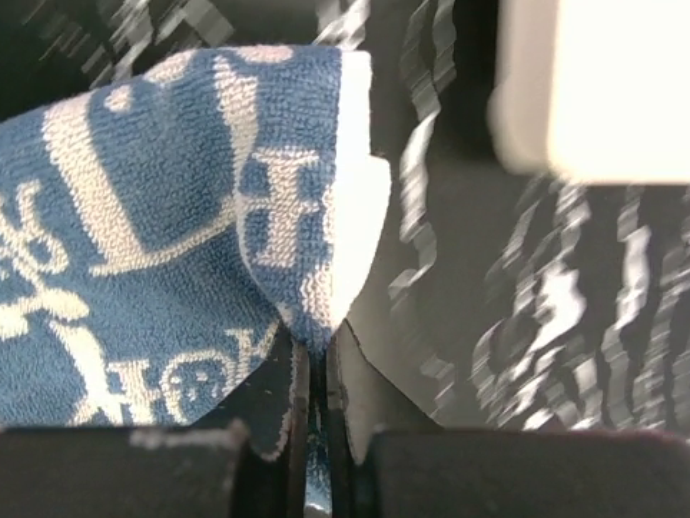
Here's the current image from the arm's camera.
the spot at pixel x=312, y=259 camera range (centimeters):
11
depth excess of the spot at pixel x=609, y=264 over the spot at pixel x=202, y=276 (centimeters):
16
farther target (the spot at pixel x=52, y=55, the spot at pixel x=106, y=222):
spot at pixel x=52, y=55
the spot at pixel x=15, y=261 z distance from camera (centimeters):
14
